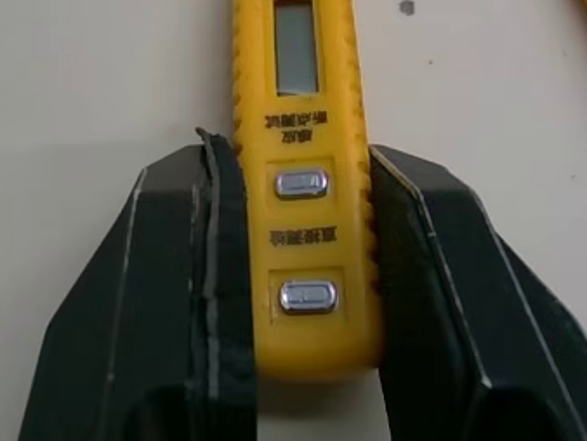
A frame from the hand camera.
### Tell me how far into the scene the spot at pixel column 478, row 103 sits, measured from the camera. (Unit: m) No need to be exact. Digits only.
0.12

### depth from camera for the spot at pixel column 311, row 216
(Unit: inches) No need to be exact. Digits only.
3

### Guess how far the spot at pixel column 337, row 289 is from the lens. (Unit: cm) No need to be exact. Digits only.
8

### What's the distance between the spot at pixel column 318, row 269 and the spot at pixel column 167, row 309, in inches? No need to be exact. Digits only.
1

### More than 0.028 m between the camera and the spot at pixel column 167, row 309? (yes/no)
Yes.

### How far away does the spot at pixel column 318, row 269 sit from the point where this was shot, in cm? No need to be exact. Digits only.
8

